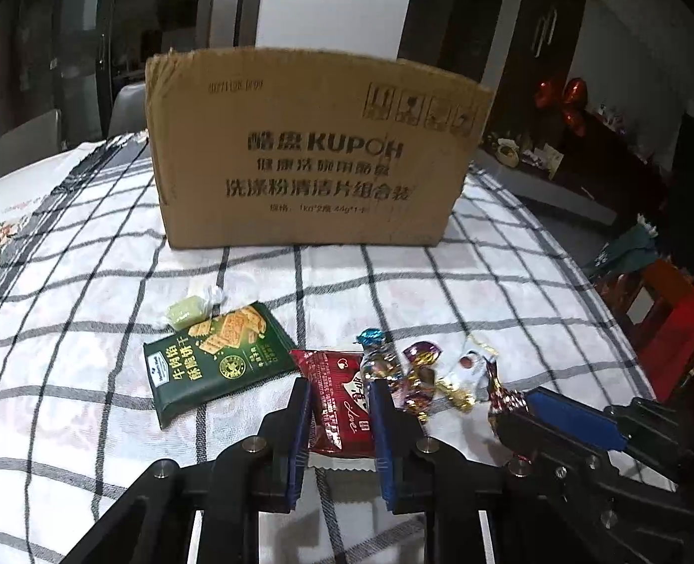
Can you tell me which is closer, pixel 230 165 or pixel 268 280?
pixel 230 165

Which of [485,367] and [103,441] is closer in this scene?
[103,441]

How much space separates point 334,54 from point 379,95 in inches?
1.56

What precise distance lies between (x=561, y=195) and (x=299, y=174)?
283.1 centimetres

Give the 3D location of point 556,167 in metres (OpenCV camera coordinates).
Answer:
(1.759, -1.011, 2.015)

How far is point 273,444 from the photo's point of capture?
7.7 centimetres

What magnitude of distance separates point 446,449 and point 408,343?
121mm

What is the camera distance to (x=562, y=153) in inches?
81.55

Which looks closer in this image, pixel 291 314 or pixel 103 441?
pixel 103 441

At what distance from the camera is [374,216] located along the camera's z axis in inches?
9.38

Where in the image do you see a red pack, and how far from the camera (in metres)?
(338, 399), 0.117 metres

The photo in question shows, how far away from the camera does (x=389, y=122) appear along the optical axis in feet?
0.597

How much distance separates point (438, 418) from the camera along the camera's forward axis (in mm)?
156

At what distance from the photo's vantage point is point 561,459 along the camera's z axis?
7.6 centimetres

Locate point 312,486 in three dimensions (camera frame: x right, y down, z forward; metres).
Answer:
(-0.016, 0.096, 0.120)

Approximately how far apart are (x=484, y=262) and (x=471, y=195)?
16.1 cm

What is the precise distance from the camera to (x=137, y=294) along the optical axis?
0.184 m

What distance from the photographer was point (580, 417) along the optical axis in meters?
0.098

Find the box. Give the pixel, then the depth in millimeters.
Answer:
[304,161], 192 millimeters
